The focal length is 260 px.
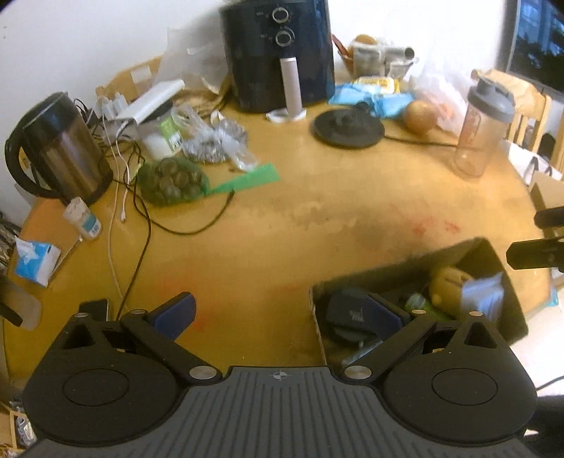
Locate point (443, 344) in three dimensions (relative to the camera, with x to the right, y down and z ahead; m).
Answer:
(0.062, 0.041, 0.081)

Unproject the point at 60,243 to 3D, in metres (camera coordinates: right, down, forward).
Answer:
(-0.408, 0.010, 0.358)

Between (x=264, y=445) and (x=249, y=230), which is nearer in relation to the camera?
(x=264, y=445)

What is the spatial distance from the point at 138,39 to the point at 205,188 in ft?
1.57

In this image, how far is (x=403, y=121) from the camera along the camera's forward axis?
458 millimetres

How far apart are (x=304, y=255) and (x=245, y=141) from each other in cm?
24.9

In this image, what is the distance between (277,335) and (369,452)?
0.24 meters

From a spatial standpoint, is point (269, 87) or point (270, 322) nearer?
point (270, 322)

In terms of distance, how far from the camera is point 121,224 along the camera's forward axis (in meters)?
0.38

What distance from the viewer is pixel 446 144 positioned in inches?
16.85

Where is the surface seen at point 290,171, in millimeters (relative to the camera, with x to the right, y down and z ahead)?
(14, -108, 413)

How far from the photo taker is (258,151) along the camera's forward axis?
1.465 feet

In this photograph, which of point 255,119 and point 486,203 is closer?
point 486,203

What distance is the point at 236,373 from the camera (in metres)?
0.06

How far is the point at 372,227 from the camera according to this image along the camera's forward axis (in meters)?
0.34

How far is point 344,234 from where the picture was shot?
0.34 m

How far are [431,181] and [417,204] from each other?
68mm

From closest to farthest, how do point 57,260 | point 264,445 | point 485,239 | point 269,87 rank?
point 264,445 < point 485,239 < point 57,260 < point 269,87

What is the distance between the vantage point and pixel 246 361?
255 mm

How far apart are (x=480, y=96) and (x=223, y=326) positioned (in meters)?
0.45

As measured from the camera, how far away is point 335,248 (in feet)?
1.07

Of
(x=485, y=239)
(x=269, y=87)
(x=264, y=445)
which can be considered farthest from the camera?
(x=269, y=87)

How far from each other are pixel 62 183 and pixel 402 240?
0.56m
